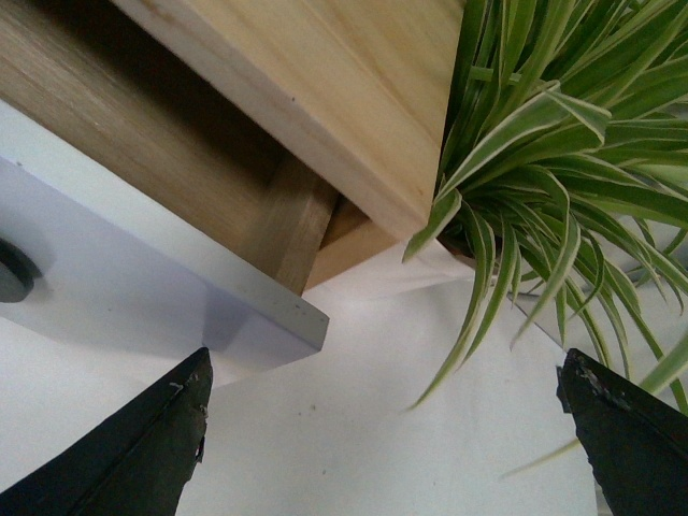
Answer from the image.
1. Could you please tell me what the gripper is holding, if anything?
The gripper isn't holding anything.
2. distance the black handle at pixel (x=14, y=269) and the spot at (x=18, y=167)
4.1 cm.
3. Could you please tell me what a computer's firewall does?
A firewall monitors network traffic and blocks connections that aren't allowed by its rules.
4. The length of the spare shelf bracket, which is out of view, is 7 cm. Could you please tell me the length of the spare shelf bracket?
The spare shelf bracket is 7 cm long.
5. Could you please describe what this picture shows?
A wrist or gripper camera looks past two dark gripper fingers at an open drawer with a white front, a light-wood unit and a plant with long striped green leaves, all against a white surface.
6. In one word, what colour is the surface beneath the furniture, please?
White
